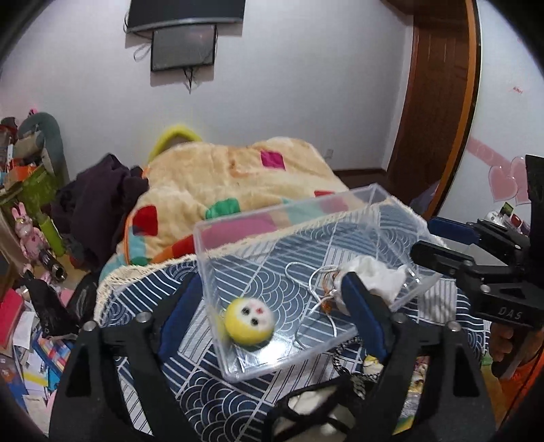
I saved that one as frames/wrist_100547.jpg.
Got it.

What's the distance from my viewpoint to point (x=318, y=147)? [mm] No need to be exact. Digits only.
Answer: 1753
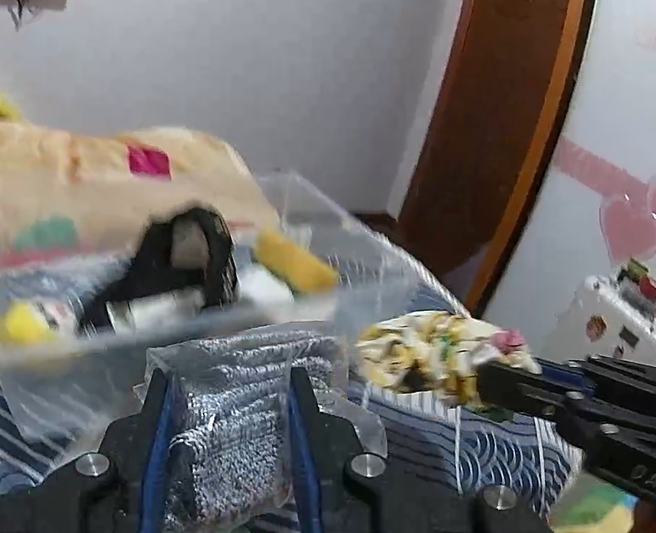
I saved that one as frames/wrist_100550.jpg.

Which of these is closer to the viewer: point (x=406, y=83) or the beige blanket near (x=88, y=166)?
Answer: beige blanket near (x=88, y=166)
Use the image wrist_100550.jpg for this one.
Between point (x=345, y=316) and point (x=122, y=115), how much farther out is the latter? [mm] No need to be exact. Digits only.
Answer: 1154
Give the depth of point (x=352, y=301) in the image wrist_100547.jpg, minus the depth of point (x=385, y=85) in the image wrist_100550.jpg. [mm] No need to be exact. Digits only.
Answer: -2054
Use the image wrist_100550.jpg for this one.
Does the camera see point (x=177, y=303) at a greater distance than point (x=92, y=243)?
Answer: no
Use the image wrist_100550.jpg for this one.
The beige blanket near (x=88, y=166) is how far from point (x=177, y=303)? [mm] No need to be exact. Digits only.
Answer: 589
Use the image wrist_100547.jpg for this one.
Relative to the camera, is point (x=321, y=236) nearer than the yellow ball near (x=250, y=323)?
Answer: no
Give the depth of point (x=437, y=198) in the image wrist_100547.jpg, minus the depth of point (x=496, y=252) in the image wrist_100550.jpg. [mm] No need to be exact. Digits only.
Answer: -382
